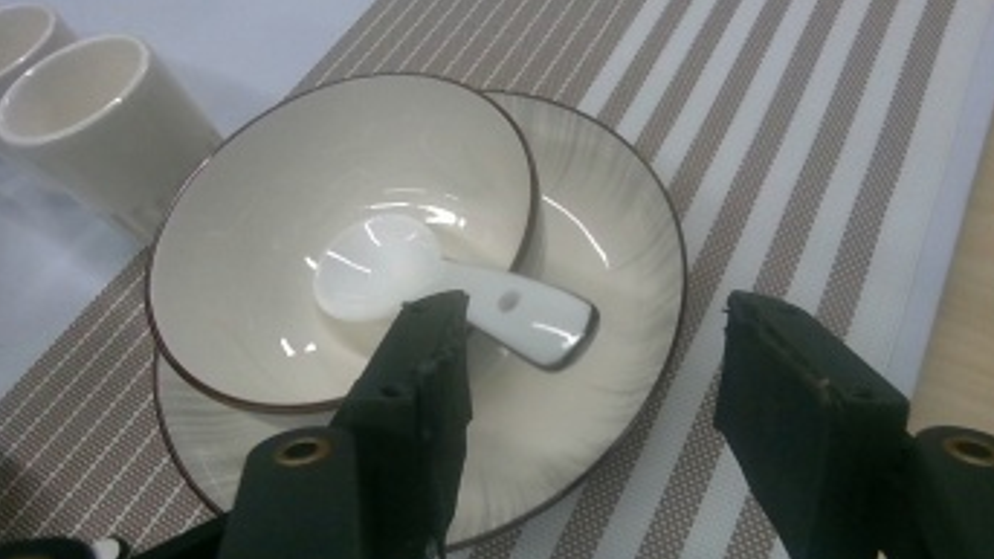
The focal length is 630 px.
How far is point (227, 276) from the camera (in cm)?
19.9
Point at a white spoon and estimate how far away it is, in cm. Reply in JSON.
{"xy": [383, 267], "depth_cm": 21.3}
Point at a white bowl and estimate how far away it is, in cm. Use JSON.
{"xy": [386, 143], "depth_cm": 21.5}
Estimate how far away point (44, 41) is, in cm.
26.5
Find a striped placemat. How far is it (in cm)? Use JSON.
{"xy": [772, 62], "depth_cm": 28.3}
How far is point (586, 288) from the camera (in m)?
0.227
